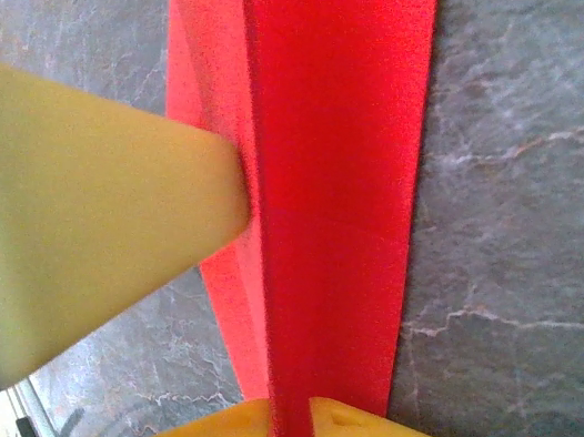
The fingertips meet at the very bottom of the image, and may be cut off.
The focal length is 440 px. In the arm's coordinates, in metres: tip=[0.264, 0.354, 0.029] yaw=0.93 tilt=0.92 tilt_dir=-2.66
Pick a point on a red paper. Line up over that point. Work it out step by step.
Red paper: pixel (312, 80)
Going straight down, the gripper lands at: (292, 417)
Error right in the image ≈ 0.008 m
Error up in the image ≈ 0.068 m
Image right, in the arm's axes = (cos(yaw), sin(yaw)) = (cos(0.93), sin(0.93)) = (0.598, 0.802)
Image up, in the arm's axes = (-sin(yaw), cos(yaw)) = (-0.802, 0.598)
Move = error right × image right + error up × image up = 0.008 × (0.598, 0.802) + 0.068 × (-0.802, 0.598) = (-0.050, 0.047) m
Goal = tip + move = (0.264, 0.354) + (-0.050, 0.047) = (0.214, 0.401) m
Distance to move = √((-0.050)² + 0.047²) = 0.069 m
Lined up to begin with (within 0.02 m)? 0.069 ≥ 0.02, so no
